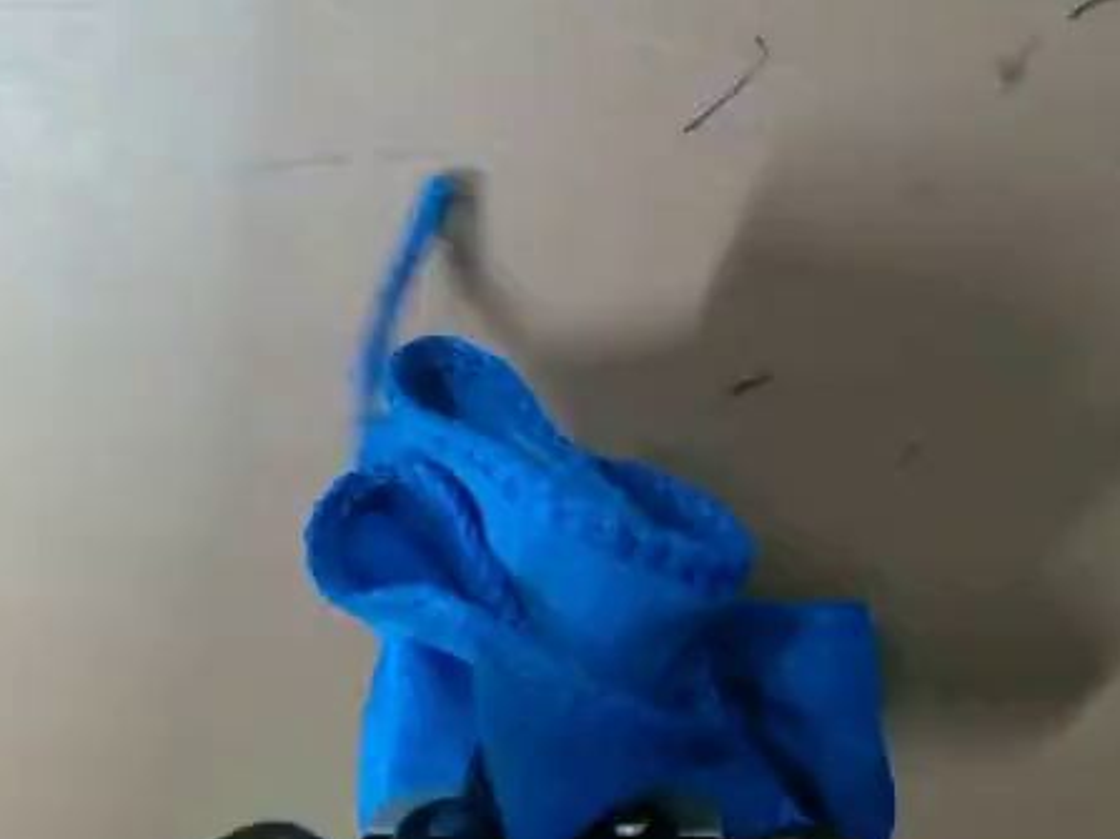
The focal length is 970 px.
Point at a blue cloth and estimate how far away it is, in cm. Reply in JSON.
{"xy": [549, 589], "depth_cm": 13.1}
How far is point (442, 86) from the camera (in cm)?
17.8
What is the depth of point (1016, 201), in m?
0.176
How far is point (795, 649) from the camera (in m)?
0.167
